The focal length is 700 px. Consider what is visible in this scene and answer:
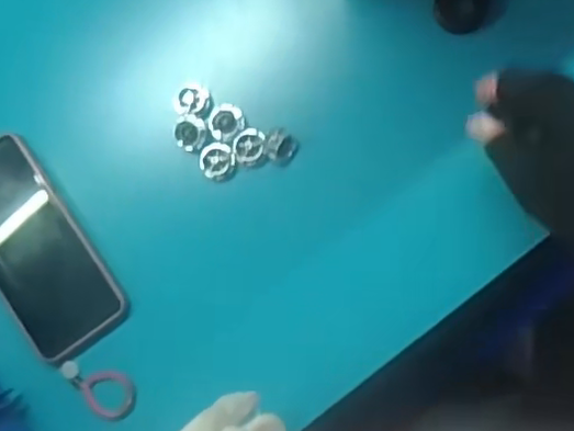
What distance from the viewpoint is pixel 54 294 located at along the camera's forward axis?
0.535m

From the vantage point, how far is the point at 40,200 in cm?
54.1

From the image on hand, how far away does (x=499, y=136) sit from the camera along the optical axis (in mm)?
435

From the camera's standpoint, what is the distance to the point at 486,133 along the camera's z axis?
43.8 cm

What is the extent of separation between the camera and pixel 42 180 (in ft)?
1.786

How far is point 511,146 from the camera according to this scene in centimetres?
43.4

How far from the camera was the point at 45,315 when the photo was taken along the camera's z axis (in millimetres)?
536

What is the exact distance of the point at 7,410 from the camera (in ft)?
1.749

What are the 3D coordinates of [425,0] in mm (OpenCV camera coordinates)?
(101, -158, 515)

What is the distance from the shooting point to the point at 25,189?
544 mm
